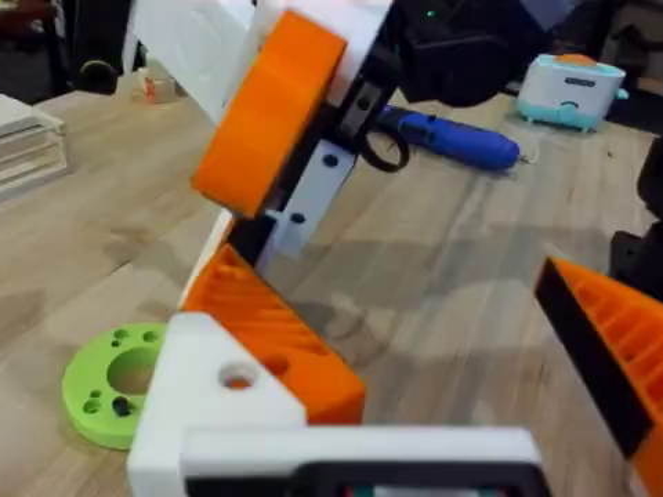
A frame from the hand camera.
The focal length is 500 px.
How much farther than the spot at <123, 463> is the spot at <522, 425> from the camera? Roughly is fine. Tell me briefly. Depth difference is 6 cm.
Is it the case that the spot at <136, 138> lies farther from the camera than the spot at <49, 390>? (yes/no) yes
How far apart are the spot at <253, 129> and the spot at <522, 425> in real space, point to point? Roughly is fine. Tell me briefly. It's about 30 cm.
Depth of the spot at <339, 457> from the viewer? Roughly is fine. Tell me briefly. Its depth is about 8 cm.
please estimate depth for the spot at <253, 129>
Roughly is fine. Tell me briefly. It's 13 cm away.
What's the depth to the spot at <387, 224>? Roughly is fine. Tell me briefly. About 52 cm from the camera.
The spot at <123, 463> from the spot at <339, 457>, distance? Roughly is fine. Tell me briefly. Best guess: 25 cm.
